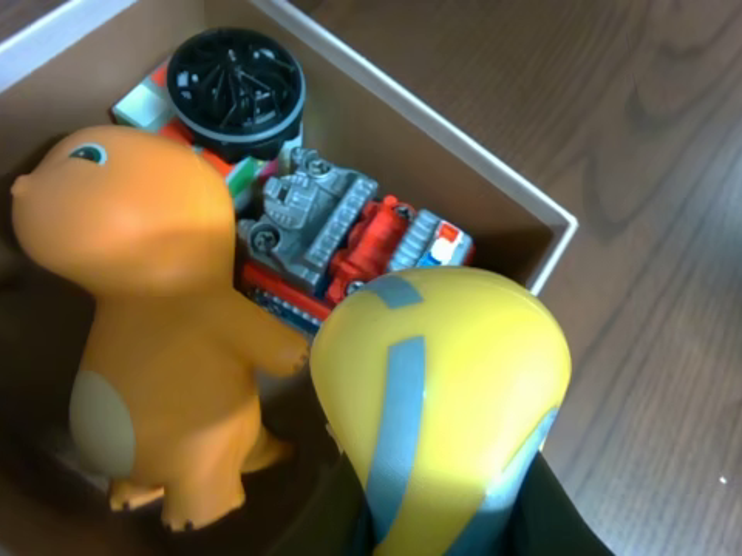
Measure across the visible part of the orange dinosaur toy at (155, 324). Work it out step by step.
Actual span ≈ 13.3 cm
Opposite edges: (61, 141), (243, 494)
Apparent span = sqrt((243 - 61)^2 + (494 - 141)^2) = 397 px
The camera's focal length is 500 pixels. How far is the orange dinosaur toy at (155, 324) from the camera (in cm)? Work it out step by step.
Distance = focal length * actual span / apparent span = 500 * 13.3 / 397 = 16.8 cm
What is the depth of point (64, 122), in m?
0.198
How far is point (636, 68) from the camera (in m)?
0.377
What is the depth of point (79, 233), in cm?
15.4
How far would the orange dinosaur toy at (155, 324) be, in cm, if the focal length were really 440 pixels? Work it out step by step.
Distance = focal length * actual span / apparent span = 440 * 13.3 / 397 = 14.7 cm
